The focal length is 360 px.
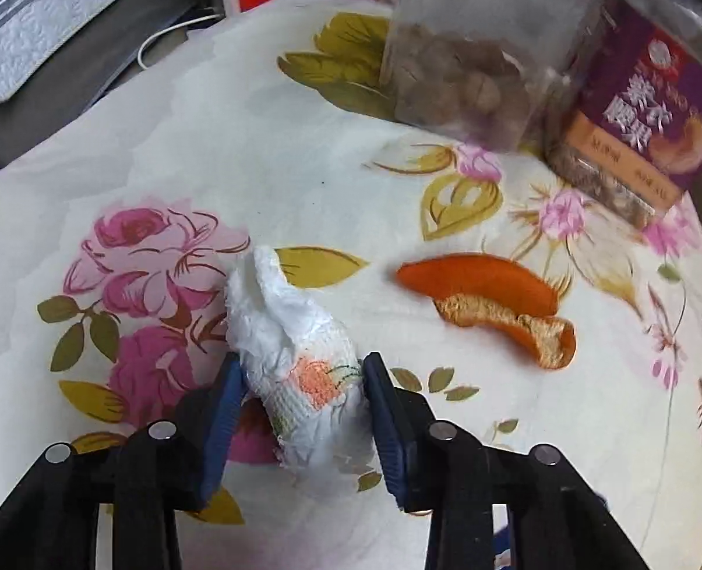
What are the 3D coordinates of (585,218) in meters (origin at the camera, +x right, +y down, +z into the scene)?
(0.135, -0.036, 0.170)

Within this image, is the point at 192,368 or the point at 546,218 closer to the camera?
the point at 192,368

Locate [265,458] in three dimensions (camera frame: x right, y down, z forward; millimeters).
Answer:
(-30, 64, 118)

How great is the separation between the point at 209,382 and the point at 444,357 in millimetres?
93

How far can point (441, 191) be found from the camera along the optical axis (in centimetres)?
16.9

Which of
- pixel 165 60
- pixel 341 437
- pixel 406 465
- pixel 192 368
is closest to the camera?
pixel 406 465

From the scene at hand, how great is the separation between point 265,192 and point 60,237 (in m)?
0.121

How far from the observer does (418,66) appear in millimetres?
154

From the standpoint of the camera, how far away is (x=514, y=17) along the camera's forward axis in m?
0.111

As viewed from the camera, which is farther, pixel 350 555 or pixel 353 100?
pixel 353 100

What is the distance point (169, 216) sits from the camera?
0.159 meters

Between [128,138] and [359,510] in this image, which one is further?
[128,138]

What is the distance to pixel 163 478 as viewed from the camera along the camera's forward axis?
60 millimetres

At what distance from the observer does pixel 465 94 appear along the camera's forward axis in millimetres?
164

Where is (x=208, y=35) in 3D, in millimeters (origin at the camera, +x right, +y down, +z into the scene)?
(-112, -210, 228)

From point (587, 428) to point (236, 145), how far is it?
22.8 cm

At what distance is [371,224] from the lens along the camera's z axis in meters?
0.161

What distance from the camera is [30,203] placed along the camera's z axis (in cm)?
15.8

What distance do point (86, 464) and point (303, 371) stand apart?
68 mm

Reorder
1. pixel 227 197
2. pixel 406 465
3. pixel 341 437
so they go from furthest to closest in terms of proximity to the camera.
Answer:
1. pixel 227 197
2. pixel 341 437
3. pixel 406 465

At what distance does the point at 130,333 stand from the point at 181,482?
93 millimetres

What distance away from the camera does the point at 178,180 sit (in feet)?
0.557

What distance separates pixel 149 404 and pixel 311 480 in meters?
0.072
